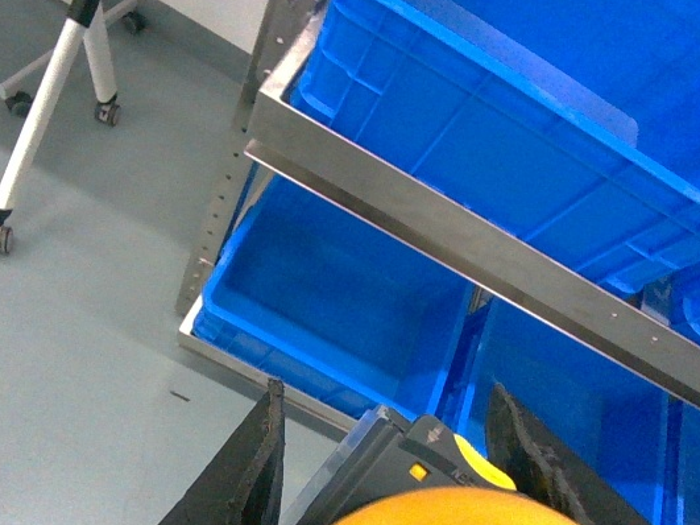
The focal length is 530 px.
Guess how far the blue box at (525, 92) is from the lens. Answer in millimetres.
410 millimetres.
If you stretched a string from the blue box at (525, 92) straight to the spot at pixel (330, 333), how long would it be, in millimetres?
677 millimetres.
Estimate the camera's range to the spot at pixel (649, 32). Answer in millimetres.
642 millimetres.
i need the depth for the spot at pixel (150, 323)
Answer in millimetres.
1118 millimetres.
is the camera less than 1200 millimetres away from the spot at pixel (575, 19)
Yes.
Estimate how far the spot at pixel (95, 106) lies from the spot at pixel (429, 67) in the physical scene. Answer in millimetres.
1215 millimetres.
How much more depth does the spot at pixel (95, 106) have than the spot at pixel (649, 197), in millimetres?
916 millimetres.
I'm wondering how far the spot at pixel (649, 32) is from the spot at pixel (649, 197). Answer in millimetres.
307 millimetres.
